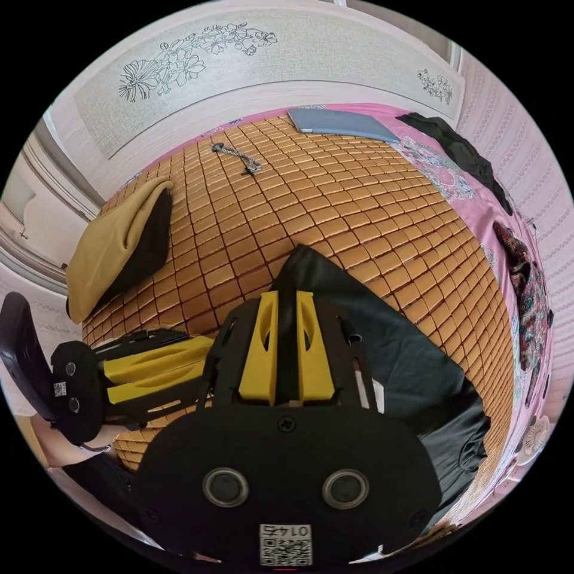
Prompt: Say the depth of pixel [350, 223]. I need it in centimetres. Roughly is fine.
Response: 20

Prompt: Say the depth of pixel [185, 164]. I need it in centimetres. Roughly is fine.
Response: 27

Prompt: Say the depth of the shirt at [382, 335]. I need it in centimetres. Roughly is fine.
Response: 17

Prompt: Say the depth of pixel [390, 371]. I need it in centimetres. Roughly is fine.
Response: 15

